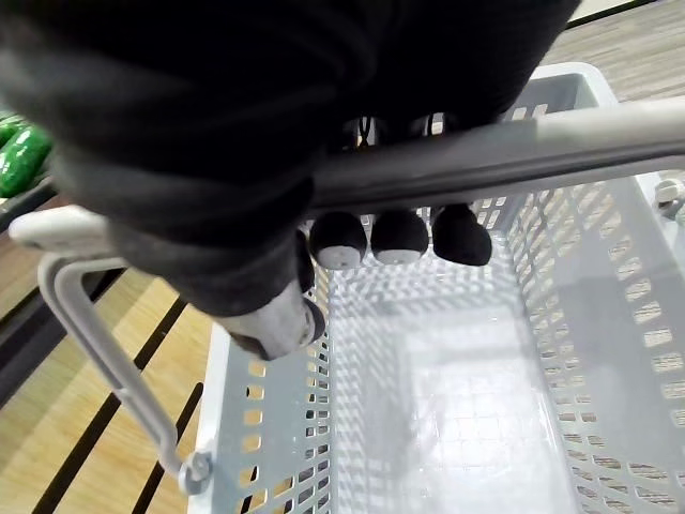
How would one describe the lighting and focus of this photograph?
The scene is brightly lit, but the image is somewhat soft, and the dark hand in the foreground is blurred.
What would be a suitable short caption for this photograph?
Robotic hand at the handle of an empty white basket
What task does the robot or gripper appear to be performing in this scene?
The black and white robotic hand appears to be gripping the handle of a plastic basket.
What's the depth of the basket floor at (x=451, y=384) in this frame? In inches, please.
12.7 inches
Can you tell if pixel (x=572, y=268) is closer to the camera than pixel (x=532, y=316)?
Yes
Pixel (x=390, y=310) — depth? In inches, please.
14.4 inches
Give me the depth of pixel (x=380, y=324). In inches, please.
14.2 inches
